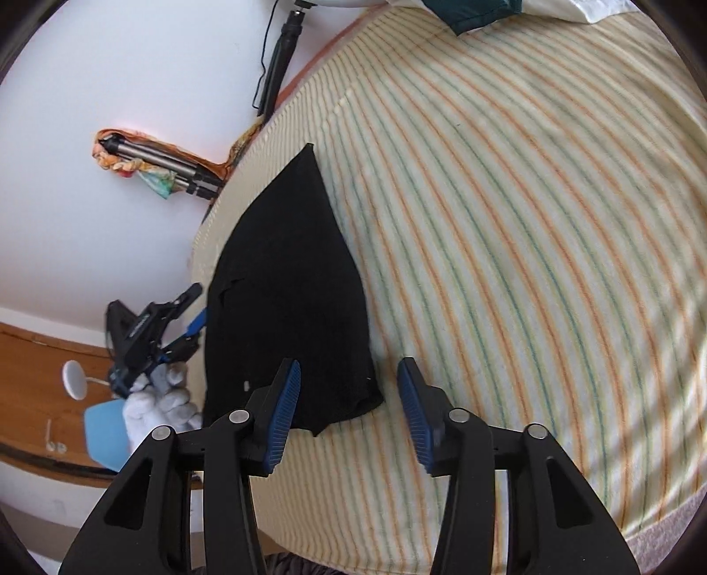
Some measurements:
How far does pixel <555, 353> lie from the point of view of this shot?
2.7 inches
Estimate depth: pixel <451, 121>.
4.4 inches
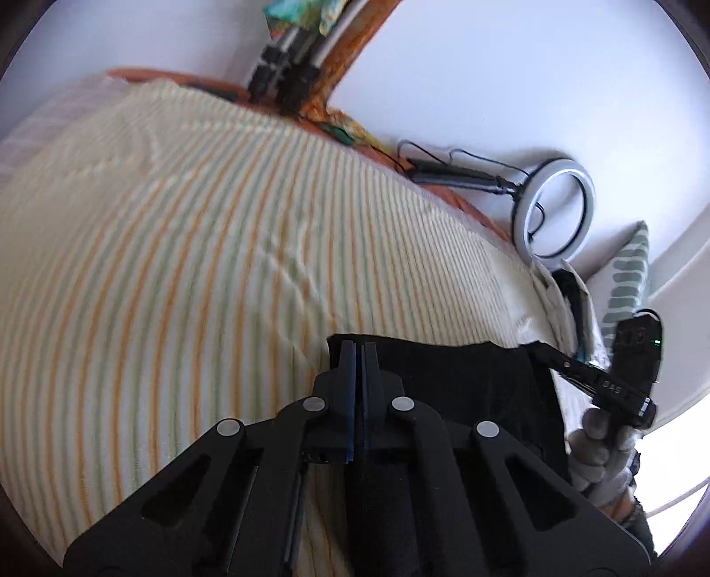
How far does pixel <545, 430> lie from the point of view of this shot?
7.1 inches
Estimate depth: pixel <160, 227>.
4.8 inches
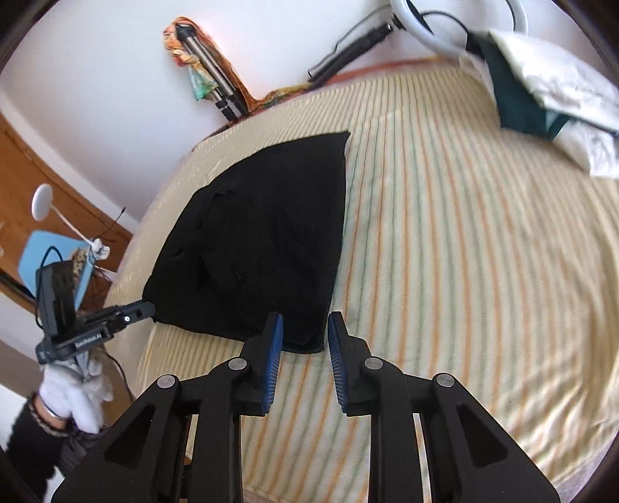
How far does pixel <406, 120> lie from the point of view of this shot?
8.1 inches
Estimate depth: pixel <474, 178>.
5.4 inches
